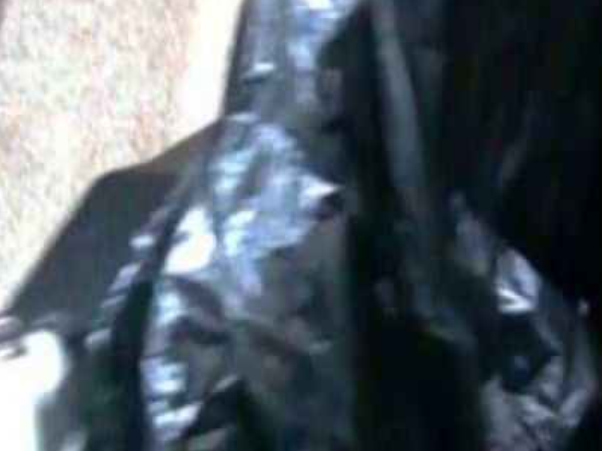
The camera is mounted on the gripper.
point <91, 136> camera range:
0.438 meters.
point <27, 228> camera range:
0.446 meters.
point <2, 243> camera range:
0.451 meters.
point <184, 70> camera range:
0.421 meters.
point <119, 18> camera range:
0.441 meters.
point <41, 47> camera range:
0.460 meters.
